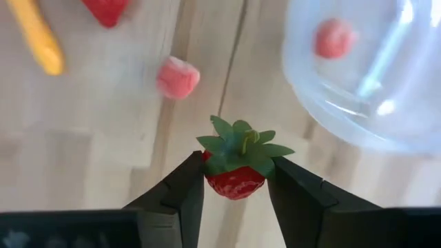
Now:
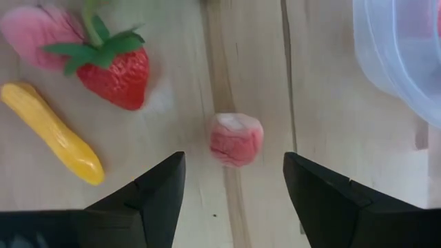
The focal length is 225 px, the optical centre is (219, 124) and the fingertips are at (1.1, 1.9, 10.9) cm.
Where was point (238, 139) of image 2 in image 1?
[178, 74]
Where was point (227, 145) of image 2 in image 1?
[169, 76]
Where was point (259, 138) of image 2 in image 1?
[194, 79]
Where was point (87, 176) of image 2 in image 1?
[48, 63]
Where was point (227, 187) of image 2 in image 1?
[161, 110]
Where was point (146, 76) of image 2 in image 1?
[126, 1]
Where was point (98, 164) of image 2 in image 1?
[61, 58]
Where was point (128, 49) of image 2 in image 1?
out of view
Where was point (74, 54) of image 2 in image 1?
out of view
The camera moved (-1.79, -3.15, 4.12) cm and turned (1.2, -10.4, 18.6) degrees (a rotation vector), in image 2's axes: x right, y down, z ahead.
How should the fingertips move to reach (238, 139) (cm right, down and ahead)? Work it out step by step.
In image 1: (178, 74)
Lens distortion: small
With the camera's turn undone = (178, 74) rotated by (-1.2, 10.4, -18.6) degrees = (206, 89)
Parallax in y = 89 - 139 = -50 px
Pixels from centre = 89 - 124 = -35 px
Depth = (focal length * move down - pixels from centre * move ahead) / parallax = (225 * (-3.15) - (-35) * 4.12) / (-50) = (-708.75 - (-144.2)) / (-50) = -564.55 / (-50) = 11.3 cm
Right of the camera = (x - centre x) * depth / focal length = (238 - 219) * 11.3 / 225 = 1.0 cm
Down from the camera = (y - centre y) * depth / focal length = (139 - 124) * 11.3 / 225 = 0.8 cm
Offset = (right, down, depth) - fingertips = (1.0, 0.8, 11.3) - (1.1, 1.9, 10.9) = (-0.1, -1.1, 0.4) cm
Between the fingers? maybe
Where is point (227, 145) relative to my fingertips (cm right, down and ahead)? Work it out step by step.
In image 1: (169, 76)
Lens distortion: small
With the camera's turn undone = (169, 76) rotated by (-1.2, 10.4, -18.6) degrees = (199, 94)
Parallax in y = 94 - 145 = -51 px
Pixels from centre = 94 - 124 = -30 px
Depth = (focal length * move down - pixels from centre * move ahead) / parallax = (225 * (-3.15) - (-30) * 4.12) / (-51) = (-708.75 - (-123.6)) / (-51) = -585.15 / (-51) = 11.5 cm
Right of the camera = (x - centre x) * depth / focal length = (227 - 219) * 11.5 / 225 = 0.4 cm
Down from the camera = (y - centre y) * depth / focal length = (145 - 124) * 11.5 / 225 = 1.1 cm
Offset = (right, down, depth) - fingertips = (0.4, 1.1, 11.5) - (1.1, 1.9, 10.9) = (-0.7, -0.8, 0.6) cm
Between the fingers? maybe
